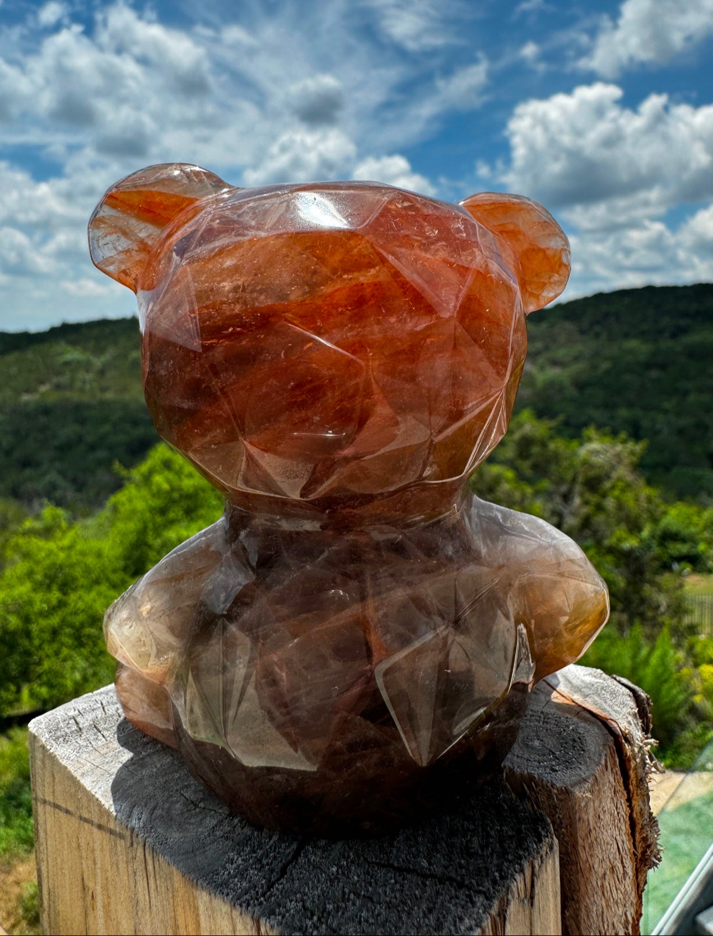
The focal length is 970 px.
**how long is the thing, the faceted crystal teddy bear
Give it in m.**
0.100

**Any idea how wide the faceted crystal teddy bear is in m?**
0.071

